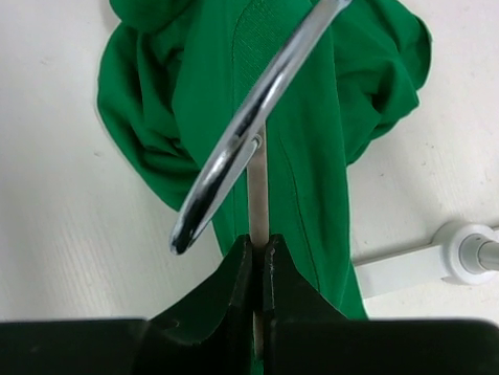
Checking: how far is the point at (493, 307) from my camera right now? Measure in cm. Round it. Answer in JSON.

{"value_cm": 39}

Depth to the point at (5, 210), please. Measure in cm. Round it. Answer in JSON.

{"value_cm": 34}

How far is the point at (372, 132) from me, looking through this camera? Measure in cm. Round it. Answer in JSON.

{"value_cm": 36}

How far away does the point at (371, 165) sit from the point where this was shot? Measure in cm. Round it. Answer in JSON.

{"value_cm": 38}

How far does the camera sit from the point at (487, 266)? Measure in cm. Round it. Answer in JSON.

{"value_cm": 33}

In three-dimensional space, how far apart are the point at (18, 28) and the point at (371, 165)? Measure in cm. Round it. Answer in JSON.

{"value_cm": 32}

